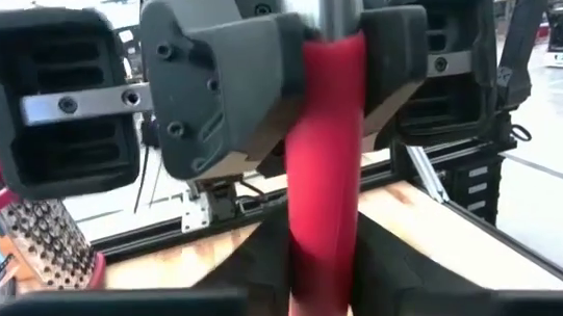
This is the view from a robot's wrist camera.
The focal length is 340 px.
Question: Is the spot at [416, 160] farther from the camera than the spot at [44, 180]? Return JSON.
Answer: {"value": true}

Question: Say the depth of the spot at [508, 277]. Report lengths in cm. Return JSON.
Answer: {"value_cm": 40.6}

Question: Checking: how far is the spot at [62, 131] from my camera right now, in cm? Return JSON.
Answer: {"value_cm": 12.2}

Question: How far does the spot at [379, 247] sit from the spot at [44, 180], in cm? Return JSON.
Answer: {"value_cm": 11.3}

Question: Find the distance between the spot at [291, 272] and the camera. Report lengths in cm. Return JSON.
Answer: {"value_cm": 8.2}

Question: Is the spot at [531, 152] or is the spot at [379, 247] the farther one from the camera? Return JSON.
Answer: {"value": "spot at [531, 152]"}

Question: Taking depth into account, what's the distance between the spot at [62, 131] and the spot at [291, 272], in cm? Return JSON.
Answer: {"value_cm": 9.8}

